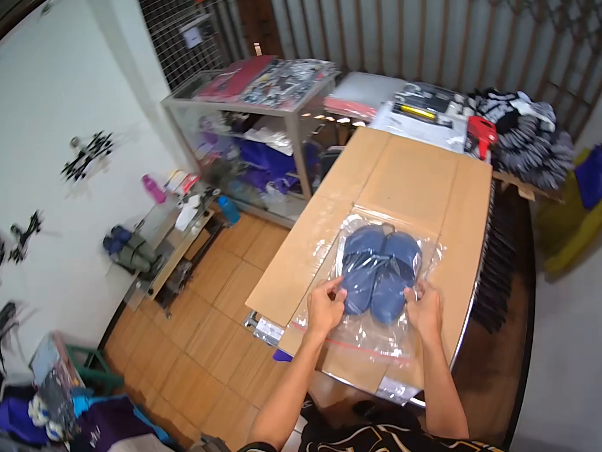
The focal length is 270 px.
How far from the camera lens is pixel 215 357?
1495 mm

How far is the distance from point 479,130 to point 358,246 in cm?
66.1

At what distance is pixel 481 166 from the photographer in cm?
71.5

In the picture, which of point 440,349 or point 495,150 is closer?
point 440,349

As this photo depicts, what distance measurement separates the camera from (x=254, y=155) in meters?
1.453

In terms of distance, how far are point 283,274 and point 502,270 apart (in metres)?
0.861

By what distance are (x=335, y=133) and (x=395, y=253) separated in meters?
1.012

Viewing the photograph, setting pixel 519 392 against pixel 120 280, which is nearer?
pixel 519 392

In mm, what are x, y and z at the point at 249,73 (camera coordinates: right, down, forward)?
(-261, -728, 1119)

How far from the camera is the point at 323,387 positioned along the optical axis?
132.7 cm

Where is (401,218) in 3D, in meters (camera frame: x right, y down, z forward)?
(0.269, -0.020, 0.685)

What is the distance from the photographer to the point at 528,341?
3.447 ft

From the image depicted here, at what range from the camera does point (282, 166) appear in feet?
4.561

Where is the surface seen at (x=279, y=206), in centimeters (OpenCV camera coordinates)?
(-14.5, -13.2, 177.6)

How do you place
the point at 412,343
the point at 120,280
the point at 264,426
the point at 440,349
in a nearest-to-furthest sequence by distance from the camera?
1. the point at 264,426
2. the point at 440,349
3. the point at 412,343
4. the point at 120,280

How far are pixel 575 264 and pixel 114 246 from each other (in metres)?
2.778

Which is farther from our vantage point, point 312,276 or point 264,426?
point 312,276

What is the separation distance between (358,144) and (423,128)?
281mm

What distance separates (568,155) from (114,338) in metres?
2.890

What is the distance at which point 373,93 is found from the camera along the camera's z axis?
1.026 m

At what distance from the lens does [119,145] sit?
4.451 feet

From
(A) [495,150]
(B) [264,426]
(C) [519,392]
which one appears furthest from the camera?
(C) [519,392]

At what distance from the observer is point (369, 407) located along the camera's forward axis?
1125 mm
